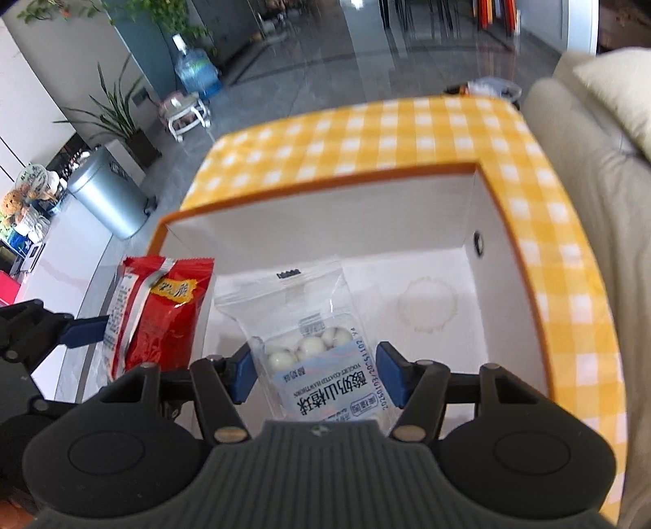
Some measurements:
Query: How much farther from the viewer is the spot at x=409, y=58 than the open orange-rimmed white cardboard box at x=326, y=203?
Result: 4.1 ft
Query: How much farther from the viewer is the spot at x=398, y=19 than the spot at x=178, y=61?
Result: 1.4 ft
Query: How much farther from the viewer is the spot at x=199, y=52 than the spot at x=477, y=147?
Result: 4.1 ft
Query: How much farther from the viewer is the spot at x=263, y=62 than the spot at x=185, y=107?
Result: 1.9 ft
